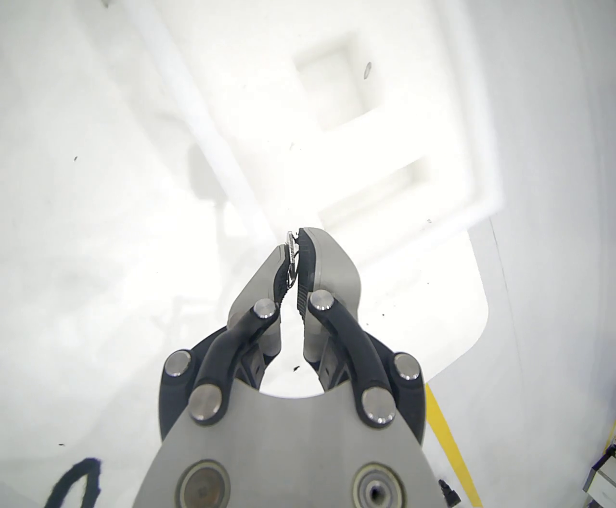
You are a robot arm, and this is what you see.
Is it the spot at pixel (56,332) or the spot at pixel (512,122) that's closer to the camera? the spot at pixel (56,332)
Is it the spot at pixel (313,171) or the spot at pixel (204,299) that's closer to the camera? the spot at pixel (313,171)
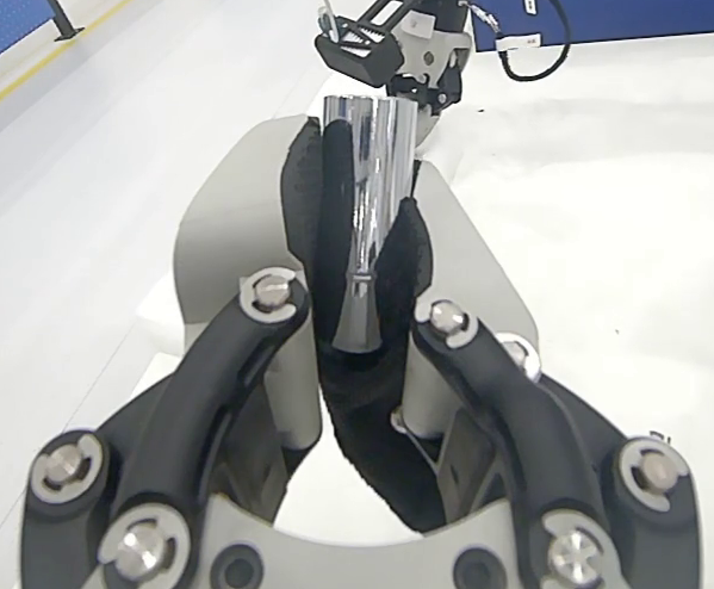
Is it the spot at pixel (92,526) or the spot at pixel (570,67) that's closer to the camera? the spot at pixel (92,526)
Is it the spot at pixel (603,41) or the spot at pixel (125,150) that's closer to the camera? the spot at pixel (603,41)
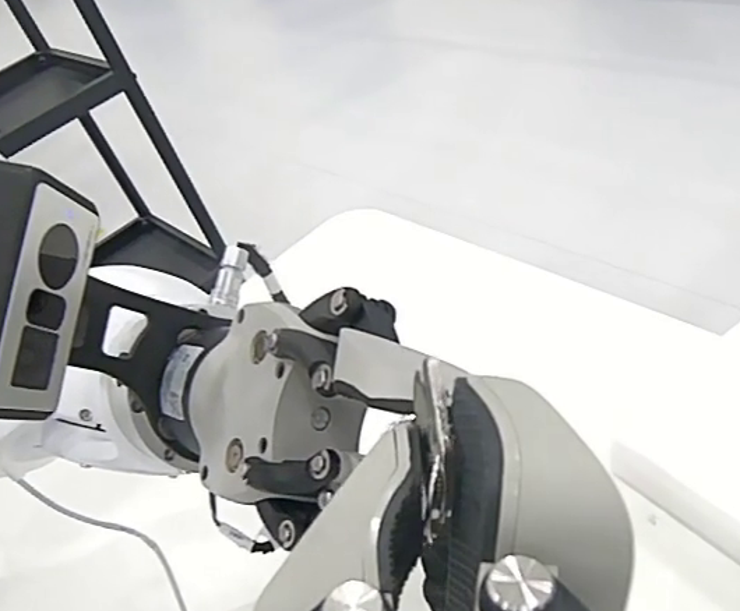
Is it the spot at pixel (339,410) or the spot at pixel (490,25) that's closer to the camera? the spot at pixel (339,410)
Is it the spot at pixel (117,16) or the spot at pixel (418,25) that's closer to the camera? the spot at pixel (418,25)
